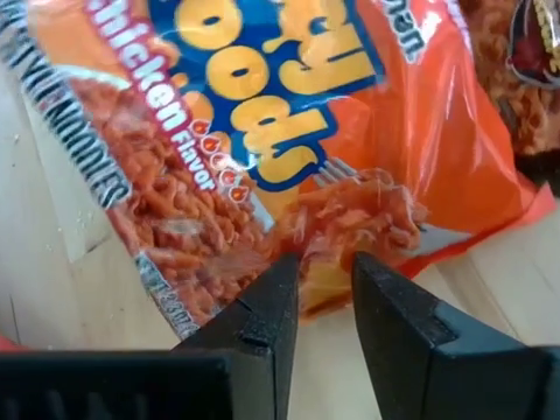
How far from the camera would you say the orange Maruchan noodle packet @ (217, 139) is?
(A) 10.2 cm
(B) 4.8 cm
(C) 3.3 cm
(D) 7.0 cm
A
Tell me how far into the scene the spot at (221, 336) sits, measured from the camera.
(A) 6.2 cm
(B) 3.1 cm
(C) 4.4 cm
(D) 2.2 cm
A
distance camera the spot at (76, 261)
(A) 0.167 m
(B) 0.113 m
A
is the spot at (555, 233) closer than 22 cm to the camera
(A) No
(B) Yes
B
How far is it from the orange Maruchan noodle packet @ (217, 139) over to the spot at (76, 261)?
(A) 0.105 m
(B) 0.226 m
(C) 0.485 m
A
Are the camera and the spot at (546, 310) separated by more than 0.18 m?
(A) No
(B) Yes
A
